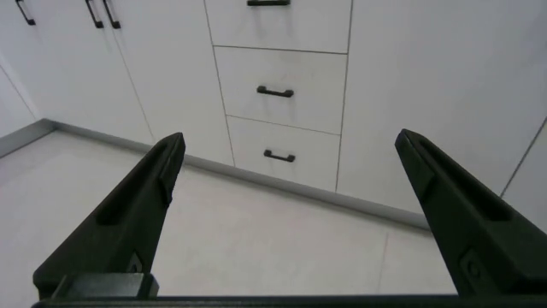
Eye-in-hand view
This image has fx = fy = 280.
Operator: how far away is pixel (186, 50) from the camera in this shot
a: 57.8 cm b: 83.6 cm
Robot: b
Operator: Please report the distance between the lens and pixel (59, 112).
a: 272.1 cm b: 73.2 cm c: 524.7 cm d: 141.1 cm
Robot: d
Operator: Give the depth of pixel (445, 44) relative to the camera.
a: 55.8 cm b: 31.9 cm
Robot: a
